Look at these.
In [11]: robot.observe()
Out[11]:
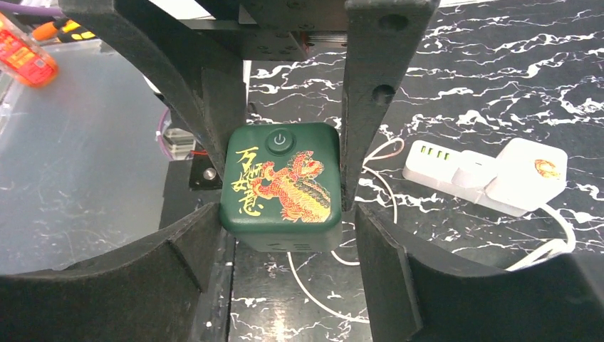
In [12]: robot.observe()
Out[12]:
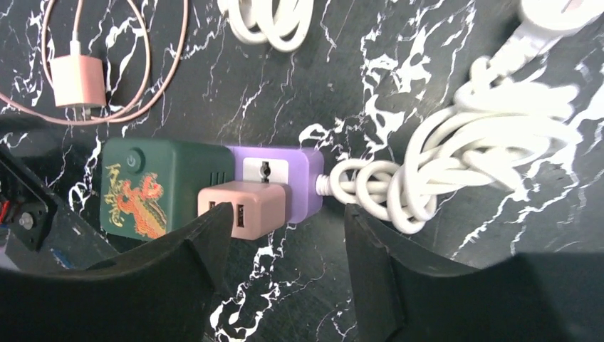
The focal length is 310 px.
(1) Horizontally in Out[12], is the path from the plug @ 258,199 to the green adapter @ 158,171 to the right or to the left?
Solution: left
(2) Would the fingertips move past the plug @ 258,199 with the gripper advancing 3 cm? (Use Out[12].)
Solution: yes
